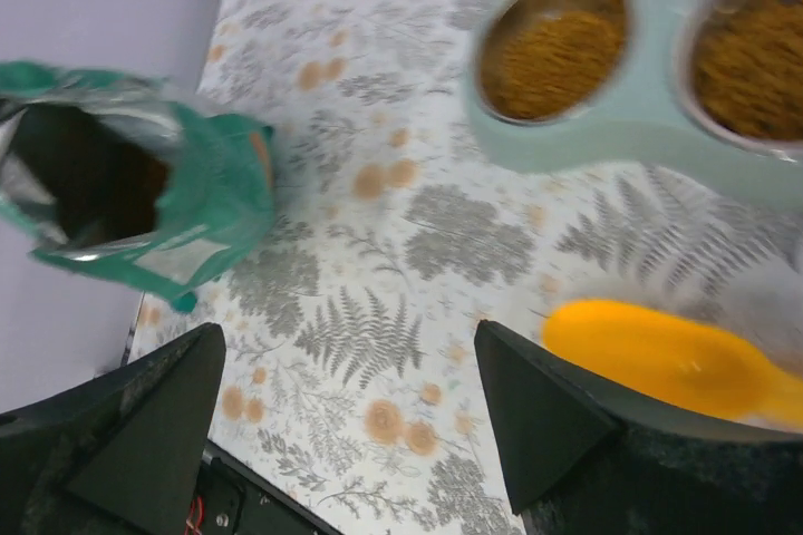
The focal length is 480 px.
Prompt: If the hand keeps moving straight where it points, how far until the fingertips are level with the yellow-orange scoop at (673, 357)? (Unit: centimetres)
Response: The yellow-orange scoop at (673, 357): 6.4 centimetres.

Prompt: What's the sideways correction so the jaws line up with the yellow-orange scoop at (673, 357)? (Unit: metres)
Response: Around 0.195 metres right.

